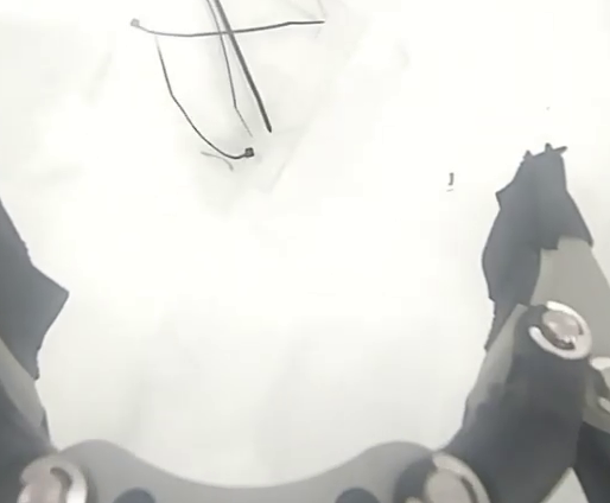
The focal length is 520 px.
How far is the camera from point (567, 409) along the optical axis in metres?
0.084

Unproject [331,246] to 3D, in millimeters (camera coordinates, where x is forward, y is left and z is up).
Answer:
(314, -14, 7)

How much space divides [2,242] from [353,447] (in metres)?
0.315

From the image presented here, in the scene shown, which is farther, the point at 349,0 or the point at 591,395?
the point at 349,0

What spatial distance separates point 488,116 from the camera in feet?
1.043

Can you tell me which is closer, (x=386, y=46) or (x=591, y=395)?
(x=591, y=395)

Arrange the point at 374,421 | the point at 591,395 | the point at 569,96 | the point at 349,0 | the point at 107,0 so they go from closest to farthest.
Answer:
the point at 591,395
the point at 107,0
the point at 349,0
the point at 569,96
the point at 374,421

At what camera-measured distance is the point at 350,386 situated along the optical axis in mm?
357

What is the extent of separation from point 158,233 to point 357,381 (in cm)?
16.1

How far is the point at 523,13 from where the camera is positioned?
0.300 meters

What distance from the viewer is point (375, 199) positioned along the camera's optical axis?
1.024 ft

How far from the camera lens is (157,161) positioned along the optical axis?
0.847ft

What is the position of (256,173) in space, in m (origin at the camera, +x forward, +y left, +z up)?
(0.280, 0.027, 0.044)

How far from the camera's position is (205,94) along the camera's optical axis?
25.3 cm

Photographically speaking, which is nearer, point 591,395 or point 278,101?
point 591,395

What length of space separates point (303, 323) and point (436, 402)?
118 mm

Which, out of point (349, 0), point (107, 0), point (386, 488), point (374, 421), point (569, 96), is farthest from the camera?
point (374, 421)

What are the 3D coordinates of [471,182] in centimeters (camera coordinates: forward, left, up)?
(33.1, -10.0, 4.7)

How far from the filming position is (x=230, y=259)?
0.294 meters

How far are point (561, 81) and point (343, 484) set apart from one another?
0.327 metres

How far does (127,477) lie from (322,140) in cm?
23.8

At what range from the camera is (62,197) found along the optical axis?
24.9cm

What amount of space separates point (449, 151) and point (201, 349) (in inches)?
7.23
